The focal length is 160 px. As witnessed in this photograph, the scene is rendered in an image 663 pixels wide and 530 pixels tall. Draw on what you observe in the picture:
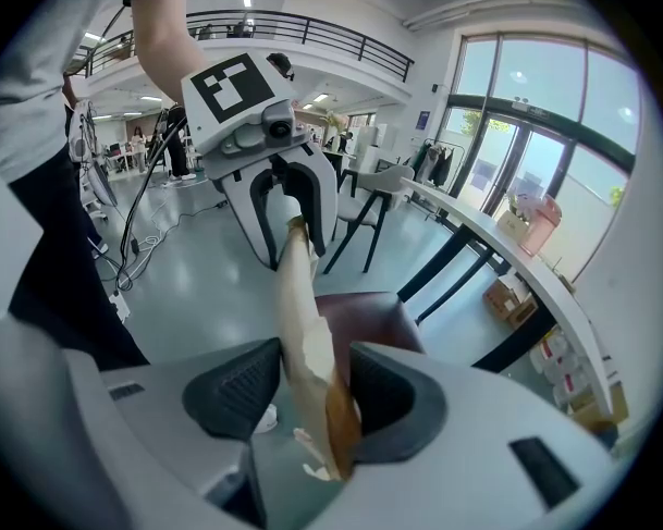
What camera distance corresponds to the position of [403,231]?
225.4cm

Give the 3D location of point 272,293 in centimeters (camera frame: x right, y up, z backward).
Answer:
(-36.4, -17.8, -97.4)

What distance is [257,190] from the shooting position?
0.458ft

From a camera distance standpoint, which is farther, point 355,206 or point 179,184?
point 179,184

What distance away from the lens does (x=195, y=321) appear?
2.243 feet

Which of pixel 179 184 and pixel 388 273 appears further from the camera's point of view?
pixel 179 184

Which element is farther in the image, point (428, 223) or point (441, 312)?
point (428, 223)

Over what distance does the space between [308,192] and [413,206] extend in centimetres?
439.7

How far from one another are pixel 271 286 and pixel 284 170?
3.078 ft

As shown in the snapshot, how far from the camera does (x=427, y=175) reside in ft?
10.15

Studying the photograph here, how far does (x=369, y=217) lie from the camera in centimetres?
103.8

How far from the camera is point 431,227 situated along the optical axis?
2.84 meters

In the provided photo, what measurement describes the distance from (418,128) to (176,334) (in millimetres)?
5288

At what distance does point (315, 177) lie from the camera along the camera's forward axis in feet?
0.50

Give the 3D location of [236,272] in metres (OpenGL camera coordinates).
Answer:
(-0.638, -0.053, -1.005)

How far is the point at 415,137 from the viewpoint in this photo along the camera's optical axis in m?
3.22

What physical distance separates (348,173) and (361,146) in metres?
4.52

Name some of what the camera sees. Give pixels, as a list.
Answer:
- backrest rail (299, 312)
